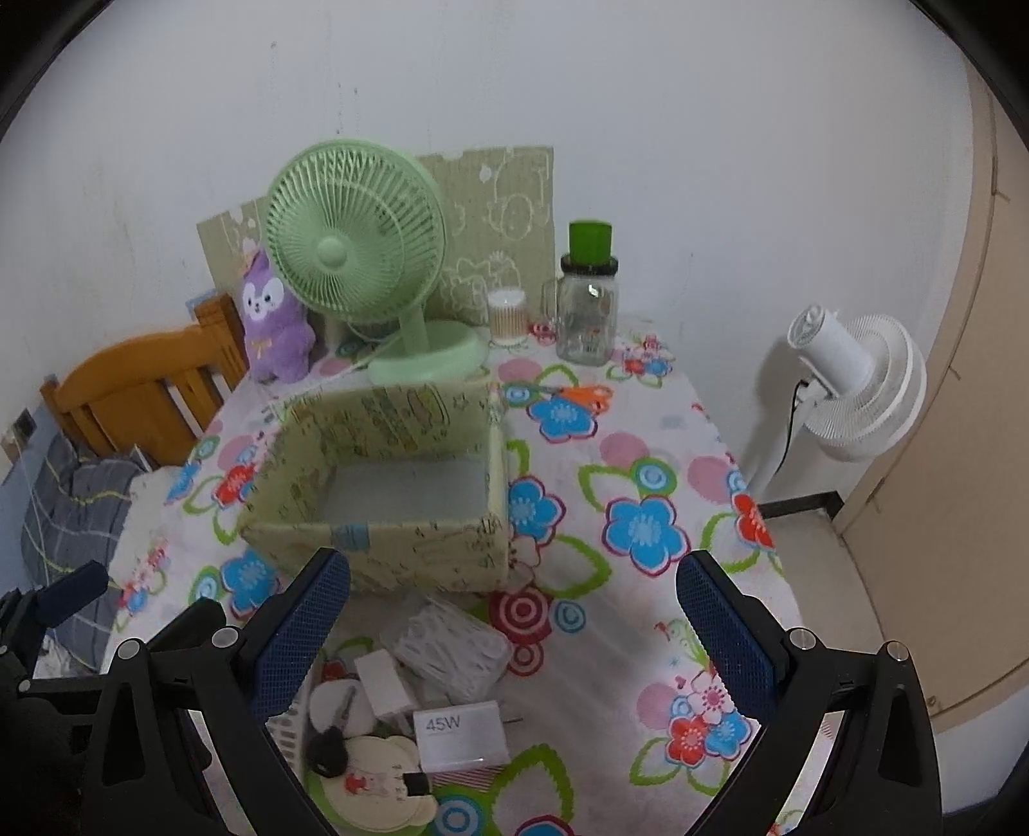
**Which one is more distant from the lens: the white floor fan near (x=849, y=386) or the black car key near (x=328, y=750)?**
The white floor fan.

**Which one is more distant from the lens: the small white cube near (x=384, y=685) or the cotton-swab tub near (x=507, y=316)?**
The cotton-swab tub.

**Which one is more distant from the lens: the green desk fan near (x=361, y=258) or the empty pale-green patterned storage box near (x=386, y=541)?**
The green desk fan.

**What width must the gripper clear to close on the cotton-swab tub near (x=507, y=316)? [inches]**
Approx. 2.2 in.

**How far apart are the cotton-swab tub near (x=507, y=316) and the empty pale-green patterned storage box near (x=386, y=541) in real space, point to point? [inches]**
Approx. 15.4 in.

